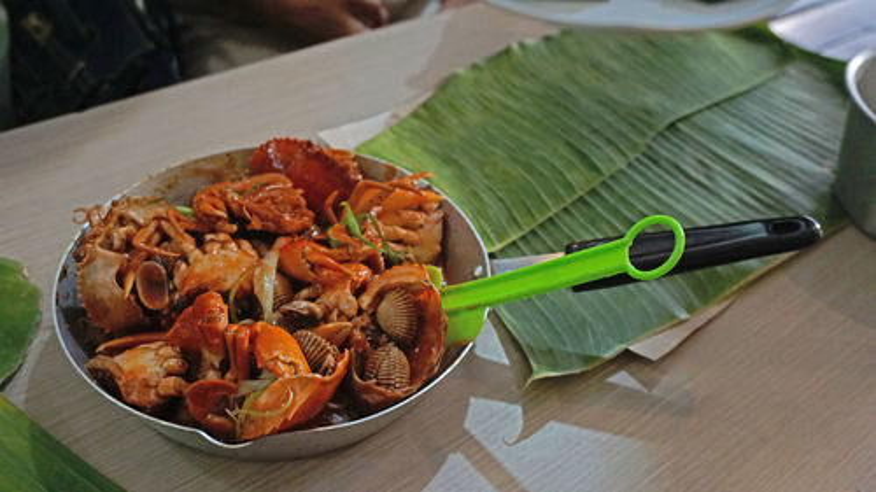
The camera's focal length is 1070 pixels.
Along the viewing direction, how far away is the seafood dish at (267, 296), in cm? 60 cm
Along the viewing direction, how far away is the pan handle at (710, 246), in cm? 62 cm
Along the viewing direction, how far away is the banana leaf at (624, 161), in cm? 83 cm
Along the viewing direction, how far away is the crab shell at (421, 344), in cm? 59 cm
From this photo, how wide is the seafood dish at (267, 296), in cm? 20 cm
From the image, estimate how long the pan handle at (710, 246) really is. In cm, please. 15 cm
